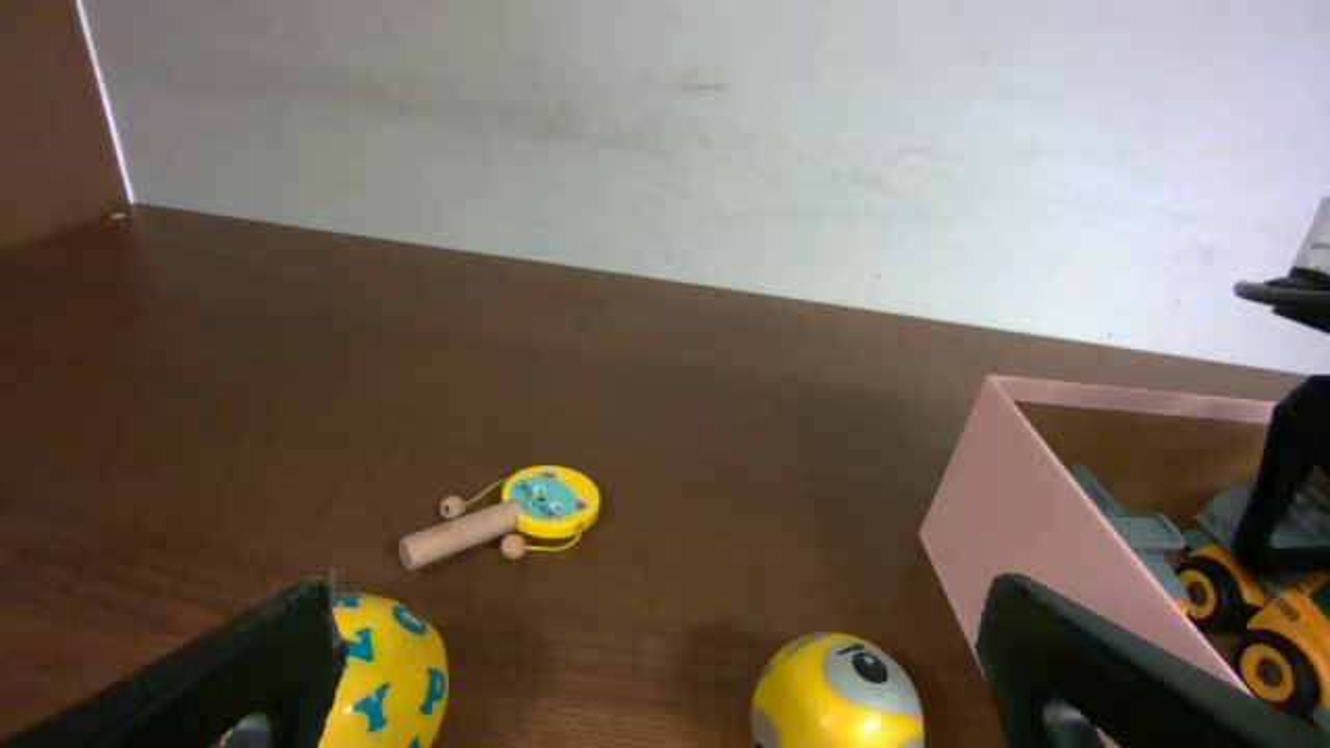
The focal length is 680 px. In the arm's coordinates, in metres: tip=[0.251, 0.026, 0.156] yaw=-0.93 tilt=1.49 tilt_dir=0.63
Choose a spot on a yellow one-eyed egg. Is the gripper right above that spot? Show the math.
Yellow one-eyed egg: pixel (834, 697)
Spot straight below the gripper: below the picture
Offset right in the picture: about 0.069 m
Offset up in the picture: about 0.069 m
Picture right, in the arm's axes = (cos(yaw), sin(yaw)) = (cos(-0.93), sin(-0.93)) = (0.598, -0.802)
Picture up, in the arm's axes = (-sin(yaw), cos(yaw)) = (0.802, 0.598)
Move = offset right * picture right + offset up * picture up = 0.069 * (0.598, -0.802) + 0.069 * (0.802, 0.598) = (0.097, -0.014) m
New position = tip + move = (0.251, 0.026) + (0.097, -0.014) = (0.348, 0.012) m
Distance to move = sqrt(0.097^2 + (-0.014)^2) = 0.098 m
Lined up (within 0.02 m)? 0.098 >= 0.02, so no
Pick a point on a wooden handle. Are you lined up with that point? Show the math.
Wooden handle: pixel (445, 539)
Spot straight below the gripper: below the picture
Offset right in the picture: about -0.081 m
Offset up in the picture: about 0.160 m
Picture right, in the arm's axes = (cos(yaw), sin(yaw)) = (cos(-0.93), sin(-0.93)) = (0.598, -0.802)
Picture up, in the arm's axes = (-sin(yaw), cos(yaw)) = (0.802, 0.598)
Move = offset right * picture right + offset up * picture up = -0.081 * (0.598, -0.802) + 0.160 * (0.802, 0.598) = (0.080, 0.161) m
New position = tip + move = (0.251, 0.026) + (0.080, 0.161) = (0.331, 0.187) m
Distance to move = sqrt(0.080^2 + 0.161^2) = 0.180 m
Lined up (within 0.02 m)? 0.180 >= 0.02, so no
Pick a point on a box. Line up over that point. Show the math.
Box: pixel (1166, 445)
Spot straight below the gripper: below the picture
Offset right in the picture: about 0.262 m
Offset up in the picture: about 0.205 m
Picture right, in the arm's axes = (cos(yaw), sin(yaw)) = (cos(-0.93), sin(-0.93)) = (0.598, -0.802)
Picture up, in the arm's axes = (-sin(yaw), cos(yaw)) = (0.802, 0.598)
Move = offset right * picture right + offset up * picture up = 0.262 * (0.598, -0.802) + 0.205 * (0.802, 0.598) = (0.321, -0.088) m
New position = tip + move = (0.251, 0.026) + (0.321, -0.088) = (0.572, -0.062) m
Distance to move = sqrt(0.321^2 + (-0.088)^2) = 0.333 m
Lined up before moving (within 0.02 m)? 0.333 >= 0.02, so no
